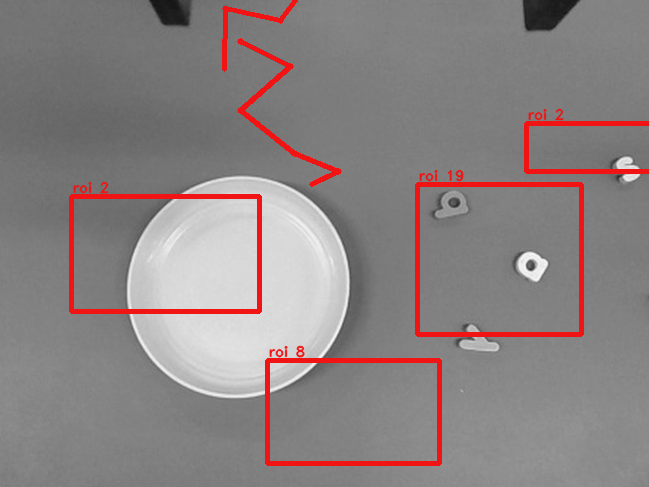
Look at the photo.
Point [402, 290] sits 532 millimeters from the camera.
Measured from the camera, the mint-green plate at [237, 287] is 526 millimeters away.
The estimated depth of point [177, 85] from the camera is 573 millimeters.
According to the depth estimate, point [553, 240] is 544 millimeters from the camera.
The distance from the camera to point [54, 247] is 535 millimeters.
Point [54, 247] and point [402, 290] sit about 333 millimeters from each other.
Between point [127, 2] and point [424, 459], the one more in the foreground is point [424, 459].
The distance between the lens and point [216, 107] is 569 millimeters.
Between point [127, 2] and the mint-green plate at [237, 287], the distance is 335 millimeters.
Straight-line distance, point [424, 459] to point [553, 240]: 236 millimeters.
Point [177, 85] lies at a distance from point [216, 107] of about 49 millimeters.
